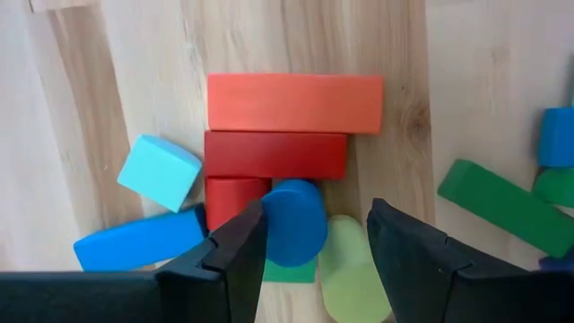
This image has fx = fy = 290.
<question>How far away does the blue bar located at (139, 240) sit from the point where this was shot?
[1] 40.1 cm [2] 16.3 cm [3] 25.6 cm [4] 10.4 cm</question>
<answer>[2] 16.3 cm</answer>
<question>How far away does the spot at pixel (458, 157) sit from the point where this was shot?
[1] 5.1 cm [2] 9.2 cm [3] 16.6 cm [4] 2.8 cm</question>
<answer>[3] 16.6 cm</answer>
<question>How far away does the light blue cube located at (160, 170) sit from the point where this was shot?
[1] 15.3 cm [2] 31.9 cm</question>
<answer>[1] 15.3 cm</answer>
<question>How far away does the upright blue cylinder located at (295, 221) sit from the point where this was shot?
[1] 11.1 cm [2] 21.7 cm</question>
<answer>[1] 11.1 cm</answer>
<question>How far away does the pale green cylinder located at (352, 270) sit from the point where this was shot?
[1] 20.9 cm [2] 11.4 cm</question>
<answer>[2] 11.4 cm</answer>
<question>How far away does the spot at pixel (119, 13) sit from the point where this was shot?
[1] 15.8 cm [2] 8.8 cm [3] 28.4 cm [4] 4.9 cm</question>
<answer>[1] 15.8 cm</answer>
